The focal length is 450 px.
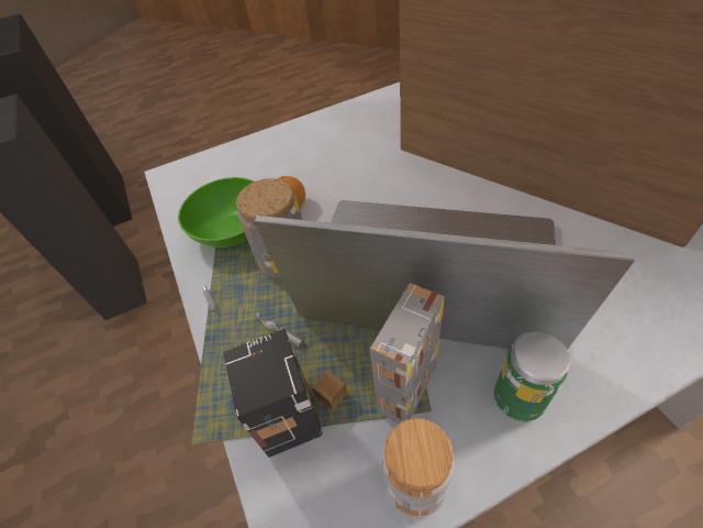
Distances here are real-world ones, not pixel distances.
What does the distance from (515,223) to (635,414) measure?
1.006 feet

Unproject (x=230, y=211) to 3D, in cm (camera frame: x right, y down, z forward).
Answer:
(-21.4, -9.2, 78.6)

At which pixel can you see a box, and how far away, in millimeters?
(406,352), 411 millimeters

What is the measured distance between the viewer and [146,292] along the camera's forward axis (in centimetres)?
190.1

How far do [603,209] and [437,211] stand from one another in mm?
253

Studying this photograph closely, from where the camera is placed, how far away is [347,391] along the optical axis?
0.563 meters

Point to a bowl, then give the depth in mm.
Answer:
(214, 213), 780 mm

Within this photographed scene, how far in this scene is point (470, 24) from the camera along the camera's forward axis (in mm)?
621

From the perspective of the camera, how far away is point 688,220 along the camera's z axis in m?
0.626

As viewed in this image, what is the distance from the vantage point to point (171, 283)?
1.919m

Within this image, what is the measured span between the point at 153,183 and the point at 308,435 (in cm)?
60.5

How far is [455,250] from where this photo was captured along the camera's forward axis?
0.421m

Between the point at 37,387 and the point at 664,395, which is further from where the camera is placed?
the point at 37,387

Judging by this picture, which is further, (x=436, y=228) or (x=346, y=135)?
(x=346, y=135)

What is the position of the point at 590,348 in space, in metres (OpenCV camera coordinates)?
(0.307, 0.108, 0.572)

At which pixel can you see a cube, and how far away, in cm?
(330, 389), 53.6 cm

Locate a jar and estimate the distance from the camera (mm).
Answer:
[417, 466], 393 mm

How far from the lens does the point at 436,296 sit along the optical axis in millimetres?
447

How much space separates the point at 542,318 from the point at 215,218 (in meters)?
0.549

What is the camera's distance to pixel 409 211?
0.736 meters
